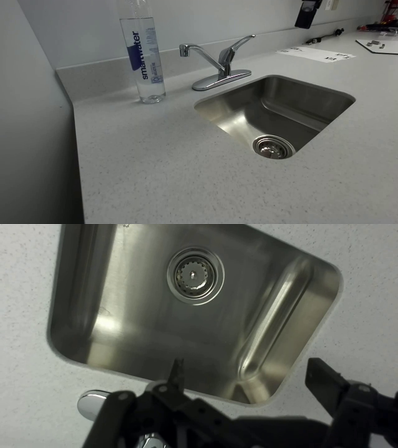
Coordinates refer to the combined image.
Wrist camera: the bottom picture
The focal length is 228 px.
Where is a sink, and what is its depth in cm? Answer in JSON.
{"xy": [140, 317], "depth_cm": 49.0}
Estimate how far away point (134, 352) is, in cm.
49.1
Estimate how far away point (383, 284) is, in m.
0.336
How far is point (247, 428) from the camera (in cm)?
8.1
